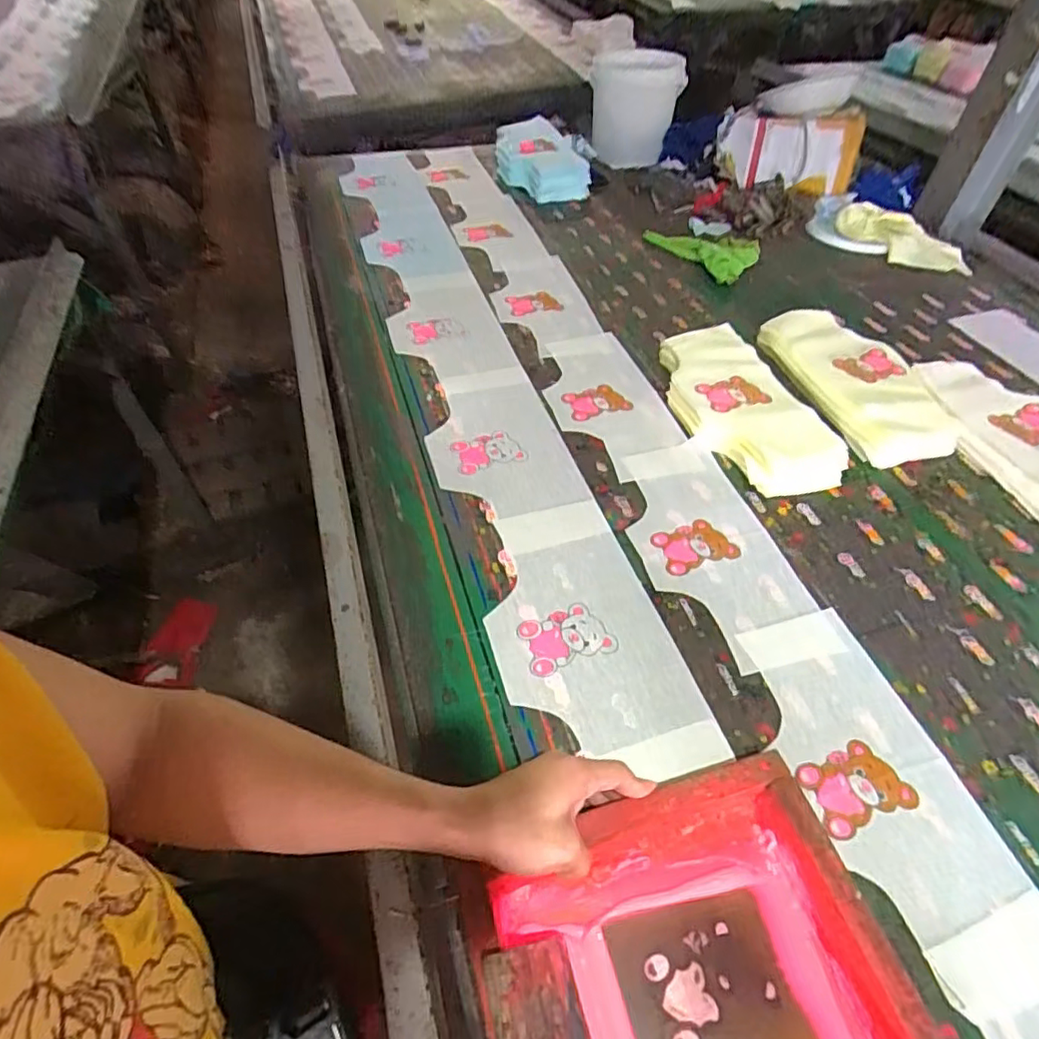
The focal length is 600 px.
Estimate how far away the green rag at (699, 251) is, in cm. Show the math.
Edge pixels: (643, 240), (760, 249)
Physical span ≈ 22.3 cm
Span in pixels = √((760 − 643)² + (249 − 240)²) = 117 px
Distance = focal length × physical span ÷ span in pixels = 600 × 22.3 ÷ 117 = 114.4 cm
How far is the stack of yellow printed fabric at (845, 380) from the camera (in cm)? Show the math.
Edge pixels: (793, 310), (929, 460)
Physical span ≈ 28.3 cm
Span in pixels = √((929 − 793)² + (460 − 310)²) = 202 px
Distance = focal length × physical span ÷ span in pixels = 600 × 28.3 ÷ 202 = 84.1 cm
